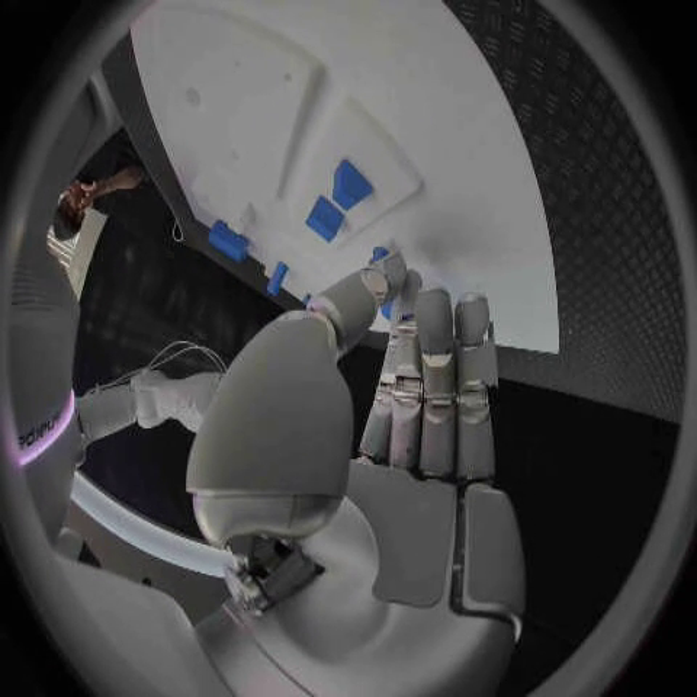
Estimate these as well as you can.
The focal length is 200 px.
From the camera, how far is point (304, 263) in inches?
I'd say 9.4 inches.
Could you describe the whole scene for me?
A large grey robot hand with jointed fingers fills the lower middle of a round, fisheye-style view, with its thumb and fingertips close to a blue piece. Beyond it, several blue pieces lie on and around a white table with raised or recessed panels. Part of the robot's body with a glowing pinkish strip is on the left, along with another robotic arm, and a person is partly visible in the background.
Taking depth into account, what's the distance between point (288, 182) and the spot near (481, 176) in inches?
Around 5.1 inches, point to point.
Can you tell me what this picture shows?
A grey robotic hand, seen from its wrist, reaches toward small blue pieces on a white surface.
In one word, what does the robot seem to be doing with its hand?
Grasping
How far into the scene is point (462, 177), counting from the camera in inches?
Its depth is about 2.8 inches.
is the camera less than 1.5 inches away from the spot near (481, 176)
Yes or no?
No
